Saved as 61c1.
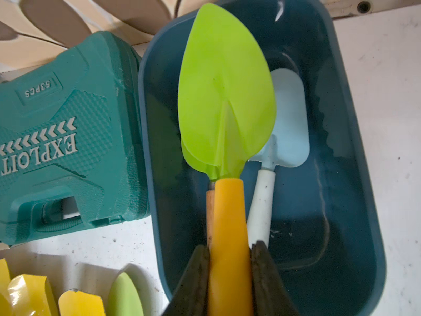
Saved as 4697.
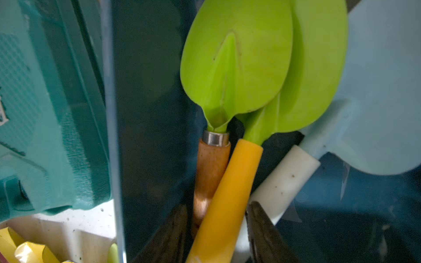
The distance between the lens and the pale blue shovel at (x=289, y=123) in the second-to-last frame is 17 cm.
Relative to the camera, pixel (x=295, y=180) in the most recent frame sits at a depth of 9 cm.
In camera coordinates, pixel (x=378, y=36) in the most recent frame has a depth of 7 cm.
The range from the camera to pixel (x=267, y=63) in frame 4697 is 9 cm.
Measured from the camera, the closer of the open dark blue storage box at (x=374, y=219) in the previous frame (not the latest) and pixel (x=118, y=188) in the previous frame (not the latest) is the open dark blue storage box at (x=374, y=219) in the previous frame (not the latest).
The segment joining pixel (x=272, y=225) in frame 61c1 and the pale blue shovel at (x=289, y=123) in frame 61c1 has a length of 10 cm.
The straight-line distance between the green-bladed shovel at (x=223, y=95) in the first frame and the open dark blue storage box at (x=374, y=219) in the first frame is 13 cm.
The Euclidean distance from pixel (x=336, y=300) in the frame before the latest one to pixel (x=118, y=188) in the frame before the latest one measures 20 cm.
